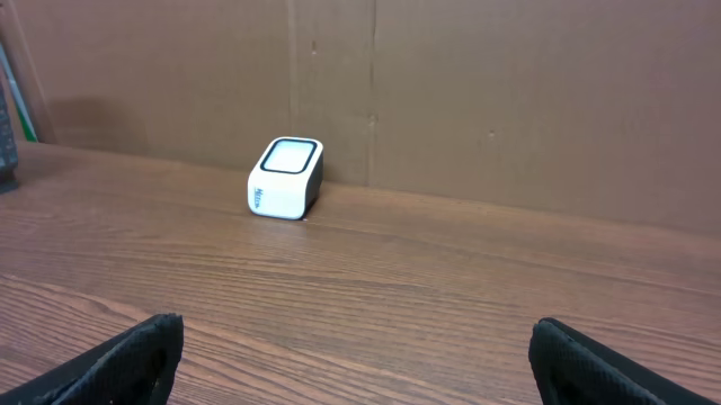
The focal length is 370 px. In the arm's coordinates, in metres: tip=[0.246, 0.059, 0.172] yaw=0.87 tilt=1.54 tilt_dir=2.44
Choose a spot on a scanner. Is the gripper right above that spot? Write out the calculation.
Scanner: at (286, 178)
Going straight down, the gripper lands: below the picture
Offset right in the picture ≈ -0.098 m
Offset up in the picture ≈ 0.408 m
Picture right, in the arm's axes = (cos(yaw), sin(yaw)) = (cos(0.87), sin(0.87)) = (0.645, 0.764)
Picture up, in the arm's axes = (-sin(yaw), cos(yaw)) = (-0.764, 0.645)
Move = offset right × picture right + offset up × picture up = -0.098 × (0.645, 0.764) + 0.408 × (-0.764, 0.645) = (-0.375, 0.188) m
New position = tip + move = (0.246, 0.059) + (-0.375, 0.188) = (-0.129, 0.247) m
Length of the move = √((-0.375)² + 0.188²) = 0.419 m
Lined up (within 0.02 m)? 0.419 ≥ 0.02, so no
